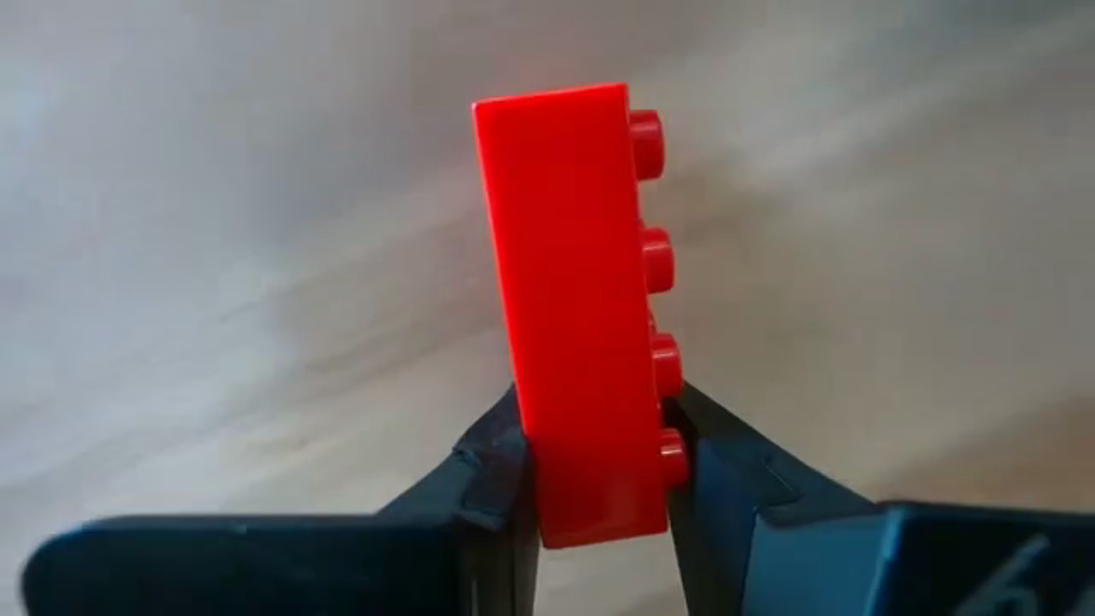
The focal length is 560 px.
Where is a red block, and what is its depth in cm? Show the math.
Pixel: (582, 308)
Endpoints: (562, 89), (620, 537)
Apparent span = √((620 - 562)² + (537 - 89)²) = 452 px
Physical span ≈ 6.4 cm
Distance from the camera = focal length · physical span / apparent span = 560 · 6.4 / 452 = 7.9 cm
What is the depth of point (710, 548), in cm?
7.3
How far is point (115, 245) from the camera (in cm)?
11.2
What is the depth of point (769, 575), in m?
0.058
